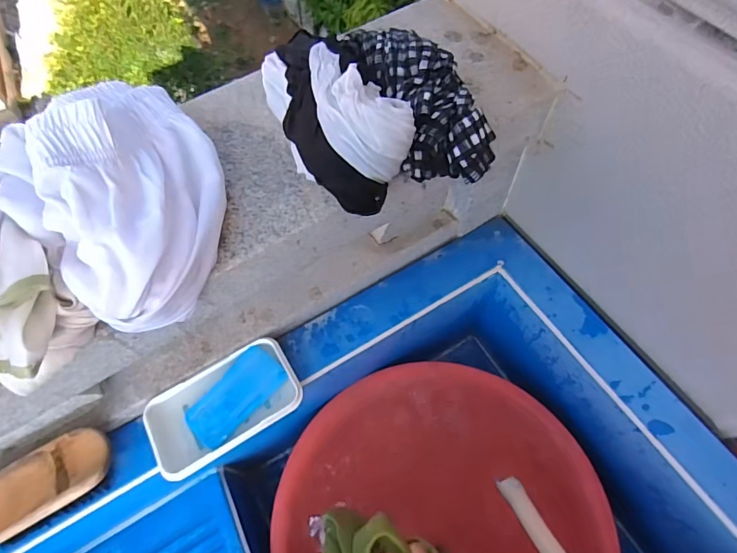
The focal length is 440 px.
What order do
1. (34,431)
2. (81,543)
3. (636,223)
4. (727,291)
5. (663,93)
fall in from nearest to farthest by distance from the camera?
(663,93) → (727,291) → (636,223) → (34,431) → (81,543)

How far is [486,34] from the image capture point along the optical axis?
17.00 inches

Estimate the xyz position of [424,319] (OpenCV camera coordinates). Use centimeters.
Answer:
(6.7, 5.1, 52.7)

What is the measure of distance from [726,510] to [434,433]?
283mm

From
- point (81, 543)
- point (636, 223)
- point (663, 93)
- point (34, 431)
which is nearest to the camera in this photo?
point (663, 93)

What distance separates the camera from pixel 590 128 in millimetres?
386

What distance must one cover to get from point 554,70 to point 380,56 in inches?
6.18

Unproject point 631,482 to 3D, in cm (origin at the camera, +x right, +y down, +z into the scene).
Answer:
(29.9, 23.4, 50.4)

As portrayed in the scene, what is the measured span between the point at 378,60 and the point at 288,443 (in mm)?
447

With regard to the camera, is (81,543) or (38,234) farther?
(81,543)

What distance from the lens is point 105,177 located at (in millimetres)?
286

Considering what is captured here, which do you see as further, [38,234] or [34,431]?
[34,431]

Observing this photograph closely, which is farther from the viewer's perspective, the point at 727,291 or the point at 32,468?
the point at 32,468

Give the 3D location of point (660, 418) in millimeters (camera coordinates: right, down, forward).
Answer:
(289, 140, 439)

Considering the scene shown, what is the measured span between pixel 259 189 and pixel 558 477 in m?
0.459

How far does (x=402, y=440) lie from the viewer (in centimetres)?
54.8

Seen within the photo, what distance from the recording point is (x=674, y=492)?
44.0 centimetres

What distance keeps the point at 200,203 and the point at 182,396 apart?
0.237m

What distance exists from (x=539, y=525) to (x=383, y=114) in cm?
40.6

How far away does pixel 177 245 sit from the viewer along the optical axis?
11.71 inches

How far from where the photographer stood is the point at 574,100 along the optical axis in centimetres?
38.7

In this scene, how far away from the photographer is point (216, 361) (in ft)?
1.561

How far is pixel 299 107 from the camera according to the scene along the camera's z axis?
33.5 cm
